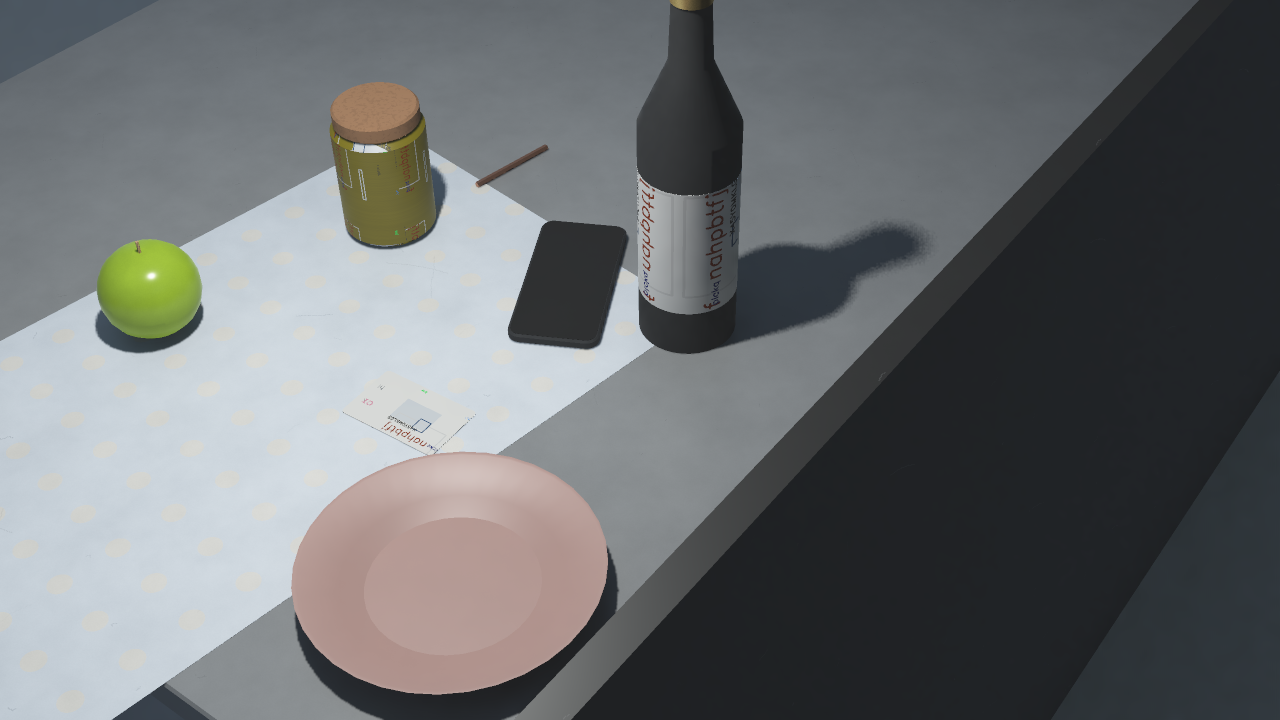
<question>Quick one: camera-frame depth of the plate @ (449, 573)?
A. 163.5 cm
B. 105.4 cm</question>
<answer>B</answer>
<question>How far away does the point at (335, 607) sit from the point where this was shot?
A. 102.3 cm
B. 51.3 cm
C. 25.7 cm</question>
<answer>A</answer>
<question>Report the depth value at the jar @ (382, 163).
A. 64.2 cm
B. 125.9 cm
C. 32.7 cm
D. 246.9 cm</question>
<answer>B</answer>
